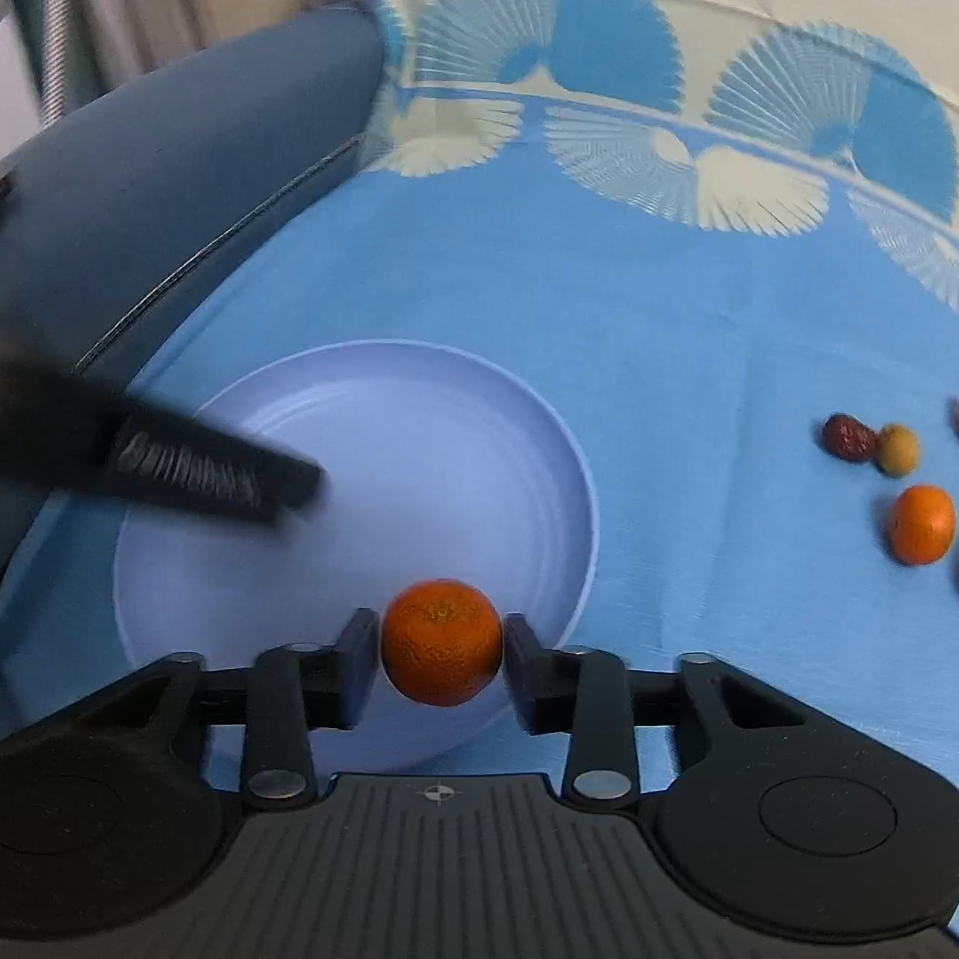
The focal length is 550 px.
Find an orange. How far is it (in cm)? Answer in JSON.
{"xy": [443, 631], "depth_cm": 12.4}
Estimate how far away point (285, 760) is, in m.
0.063
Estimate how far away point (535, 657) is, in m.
0.105
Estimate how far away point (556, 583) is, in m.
0.200
